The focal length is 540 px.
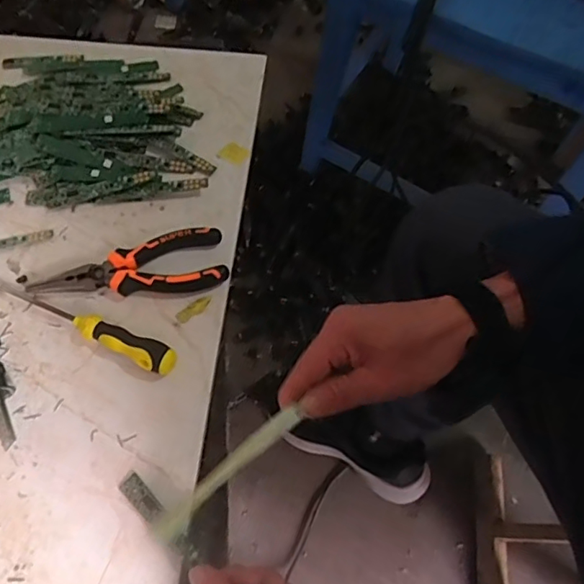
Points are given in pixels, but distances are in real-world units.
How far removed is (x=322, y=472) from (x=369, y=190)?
46.1 centimetres

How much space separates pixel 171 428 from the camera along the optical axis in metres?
0.38

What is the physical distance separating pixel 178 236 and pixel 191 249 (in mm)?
15

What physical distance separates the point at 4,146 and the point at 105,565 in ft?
1.23

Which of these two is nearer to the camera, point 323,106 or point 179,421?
point 179,421

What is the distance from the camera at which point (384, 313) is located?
0.36m

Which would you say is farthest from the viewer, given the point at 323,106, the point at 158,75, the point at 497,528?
the point at 323,106

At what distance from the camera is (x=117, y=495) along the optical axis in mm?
350

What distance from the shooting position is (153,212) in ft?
1.55

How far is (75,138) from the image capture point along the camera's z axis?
48.4 centimetres

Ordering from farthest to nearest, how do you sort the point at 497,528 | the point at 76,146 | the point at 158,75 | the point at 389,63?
the point at 389,63 → the point at 497,528 → the point at 158,75 → the point at 76,146

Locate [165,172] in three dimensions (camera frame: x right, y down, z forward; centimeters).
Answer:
(-11.5, -10.7, 48.9)

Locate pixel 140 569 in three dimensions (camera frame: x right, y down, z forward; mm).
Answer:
(-97, 179, 328)

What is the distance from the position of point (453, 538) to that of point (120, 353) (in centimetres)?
57.4

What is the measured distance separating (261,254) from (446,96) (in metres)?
0.45

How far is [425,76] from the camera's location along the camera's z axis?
1023 mm

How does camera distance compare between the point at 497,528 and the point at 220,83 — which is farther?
the point at 497,528

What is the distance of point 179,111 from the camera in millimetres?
522

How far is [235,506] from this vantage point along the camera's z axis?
2.441 feet

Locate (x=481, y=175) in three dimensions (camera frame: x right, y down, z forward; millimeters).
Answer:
(321, -196, 965)

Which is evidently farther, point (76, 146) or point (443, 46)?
point (443, 46)

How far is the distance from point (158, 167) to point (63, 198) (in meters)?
0.09

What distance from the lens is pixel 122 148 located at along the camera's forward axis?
0.49 metres
